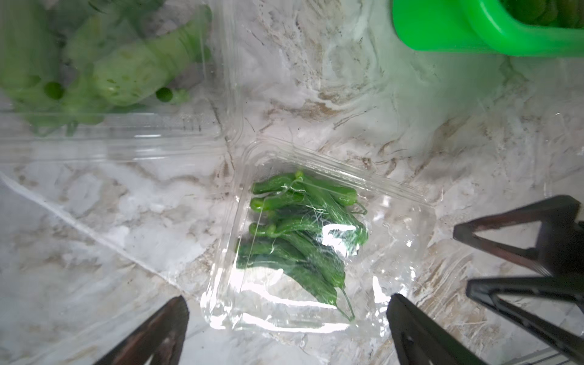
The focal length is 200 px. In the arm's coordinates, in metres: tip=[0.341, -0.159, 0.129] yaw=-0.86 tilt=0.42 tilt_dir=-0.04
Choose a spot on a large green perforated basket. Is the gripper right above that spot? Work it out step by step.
Large green perforated basket: pixel (443, 31)
Going straight down, the gripper lands at: (255, 223)
Error right in the image ≈ 0.151 m
Error up in the image ≈ 0.155 m
Image right, in the arm's axes = (cos(yaw), sin(yaw)) = (cos(-0.86), sin(-0.86)) = (0.652, -0.758)
Image up, in the arm's axes = (-sin(yaw), cos(yaw)) = (0.758, 0.652)
Move = error right × image right + error up × image up = 0.151 × (0.652, -0.758) + 0.155 × (0.758, 0.652) = (0.216, -0.013) m
New position = tip + move = (0.341, -0.159) + (0.216, -0.013) = (0.557, -0.172) m
Length of the move = √(0.216² + (-0.013)²) = 0.216 m
Lined up (within 0.02 m)? 0.216 ≥ 0.02, so no
